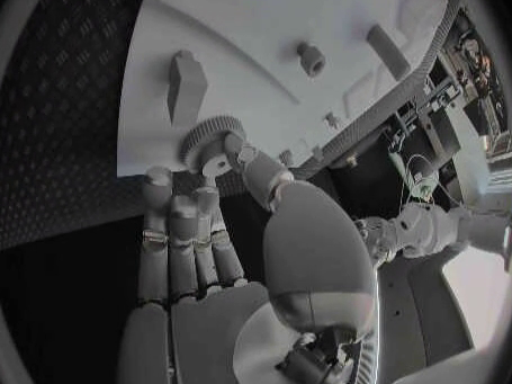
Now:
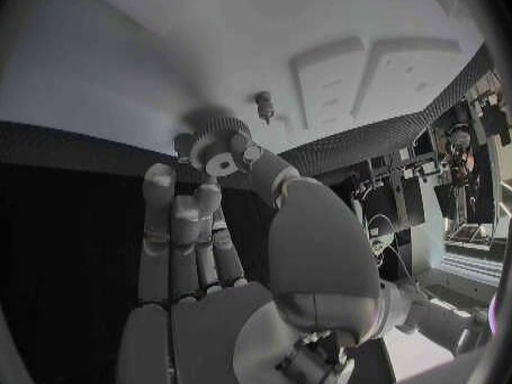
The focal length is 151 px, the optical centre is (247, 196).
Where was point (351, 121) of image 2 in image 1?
[374, 98]
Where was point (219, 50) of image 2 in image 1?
[318, 100]
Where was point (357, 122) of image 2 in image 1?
[378, 96]
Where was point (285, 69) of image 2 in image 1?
[341, 95]
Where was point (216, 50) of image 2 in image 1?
[316, 101]
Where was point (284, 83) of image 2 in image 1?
[339, 101]
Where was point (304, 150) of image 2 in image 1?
[346, 129]
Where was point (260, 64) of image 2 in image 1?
[331, 99]
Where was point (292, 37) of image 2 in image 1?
[345, 84]
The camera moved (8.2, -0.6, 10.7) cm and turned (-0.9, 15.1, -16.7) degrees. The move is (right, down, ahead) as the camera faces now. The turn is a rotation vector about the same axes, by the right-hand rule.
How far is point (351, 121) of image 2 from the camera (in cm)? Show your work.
In image 1: (374, 98)
Lens distortion: too large to triangulate
Depth ≈ 17.7 cm
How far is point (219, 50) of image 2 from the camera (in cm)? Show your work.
In image 1: (318, 100)
Lens distortion: too large to triangulate
Depth ≈ 7.1 cm
